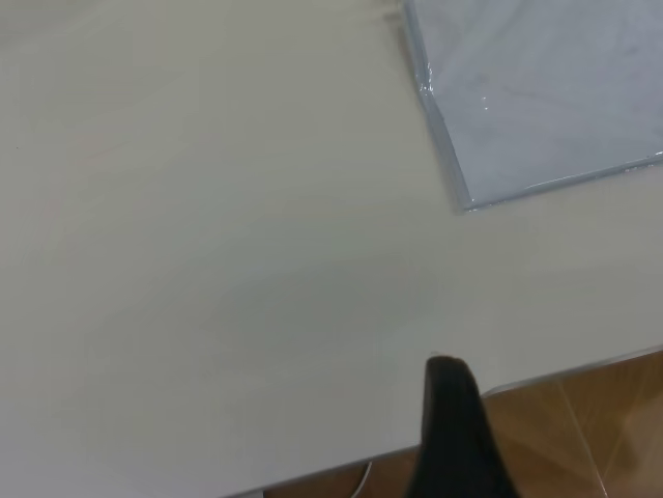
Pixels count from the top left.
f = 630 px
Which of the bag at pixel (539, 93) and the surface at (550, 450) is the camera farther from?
From the camera's viewpoint, the farther of the bag at pixel (539, 93) and the surface at (550, 450) is the surface at (550, 450).
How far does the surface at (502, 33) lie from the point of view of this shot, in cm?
The camera is separated from the surface at (502, 33) by 60.2 cm.
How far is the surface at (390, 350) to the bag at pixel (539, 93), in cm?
The distance separating the surface at (390, 350) and the bag at pixel (539, 93) is roughly 27.4 cm.
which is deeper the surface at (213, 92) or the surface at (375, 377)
Between the surface at (213, 92) and the surface at (375, 377), the object deeper in the scene is the surface at (213, 92).
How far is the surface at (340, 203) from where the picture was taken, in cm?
The distance from the camera to the surface at (340, 203) is 53.8 cm.
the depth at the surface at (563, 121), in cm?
The depth of the surface at (563, 121) is 55.8 cm.
